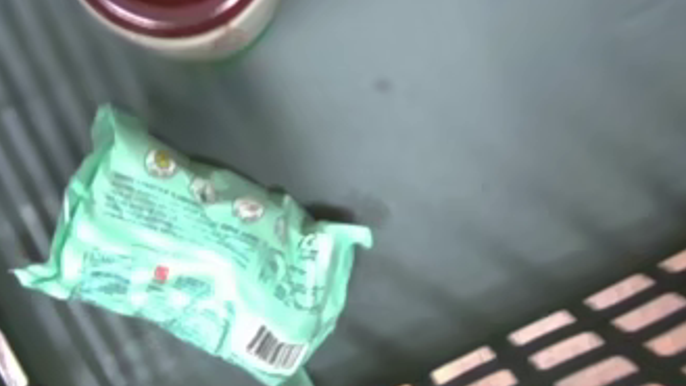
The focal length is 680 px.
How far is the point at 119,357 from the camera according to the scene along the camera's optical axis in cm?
28.8

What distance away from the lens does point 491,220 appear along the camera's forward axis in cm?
29.8

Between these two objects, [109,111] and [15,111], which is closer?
[109,111]

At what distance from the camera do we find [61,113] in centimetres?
27.9

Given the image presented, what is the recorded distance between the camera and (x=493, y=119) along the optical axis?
295 millimetres

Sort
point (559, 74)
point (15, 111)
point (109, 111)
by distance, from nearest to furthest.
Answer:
point (109, 111)
point (15, 111)
point (559, 74)

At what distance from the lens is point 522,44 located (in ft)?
0.967

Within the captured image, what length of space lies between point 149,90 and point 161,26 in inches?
3.40

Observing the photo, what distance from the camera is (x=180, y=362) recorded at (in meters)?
0.291

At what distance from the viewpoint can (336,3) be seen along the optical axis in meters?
0.286

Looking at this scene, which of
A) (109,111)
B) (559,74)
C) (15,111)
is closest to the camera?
(109,111)

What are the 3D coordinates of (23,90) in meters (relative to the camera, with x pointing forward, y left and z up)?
(0.277, 0.129, 0.041)

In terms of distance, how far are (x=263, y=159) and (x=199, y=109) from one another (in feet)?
0.110

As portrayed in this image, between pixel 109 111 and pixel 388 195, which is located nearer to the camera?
pixel 109 111

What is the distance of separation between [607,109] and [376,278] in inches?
4.98

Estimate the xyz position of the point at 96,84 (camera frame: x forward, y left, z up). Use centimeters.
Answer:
(27.9, 10.0, 4.4)

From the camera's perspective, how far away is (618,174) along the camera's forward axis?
0.989 feet

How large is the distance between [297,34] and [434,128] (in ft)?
0.230

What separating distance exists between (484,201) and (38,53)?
0.195m

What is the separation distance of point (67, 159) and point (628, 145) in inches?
9.50

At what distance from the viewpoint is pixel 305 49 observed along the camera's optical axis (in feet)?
0.938

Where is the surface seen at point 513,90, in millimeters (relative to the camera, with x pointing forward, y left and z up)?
(295, -74, 44)

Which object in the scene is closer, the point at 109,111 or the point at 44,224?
the point at 109,111
